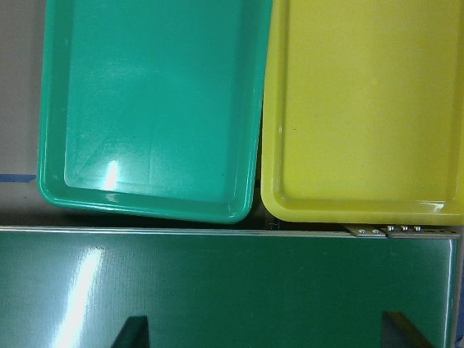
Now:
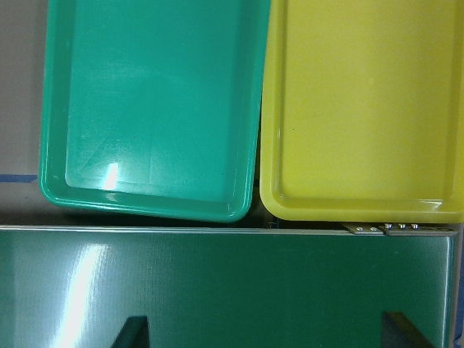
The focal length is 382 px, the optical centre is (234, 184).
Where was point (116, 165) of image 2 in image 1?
[115, 165]
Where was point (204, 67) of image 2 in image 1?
[205, 66]
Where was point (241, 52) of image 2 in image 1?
[242, 50]
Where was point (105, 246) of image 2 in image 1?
[105, 247]
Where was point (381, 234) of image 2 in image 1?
[383, 236]
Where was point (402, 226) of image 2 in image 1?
[405, 228]
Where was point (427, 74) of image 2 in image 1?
[431, 73]
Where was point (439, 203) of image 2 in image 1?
[442, 205]
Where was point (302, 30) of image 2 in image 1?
[304, 29]
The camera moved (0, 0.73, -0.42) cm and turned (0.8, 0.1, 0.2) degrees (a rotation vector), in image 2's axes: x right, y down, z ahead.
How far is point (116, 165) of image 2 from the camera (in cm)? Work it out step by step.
Match in image 1: (115, 165)
Lens distortion: small
With the camera's turn undone = (115, 165) rotated by (-0.8, -0.1, -0.2) degrees = (114, 171)
Disparity in y = 171 - 165 = 6 px, too small to triangulate
Estimated depth: about 46.9 cm
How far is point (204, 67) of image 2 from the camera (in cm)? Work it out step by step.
Match in image 1: (205, 66)
Lens distortion: small
With the camera's turn undone = (205, 66) rotated by (-0.8, -0.1, -0.2) degrees = (204, 72)
Disparity in y = 72 - 67 = 5 px, too small to triangulate
Estimated depth: about 45.6 cm
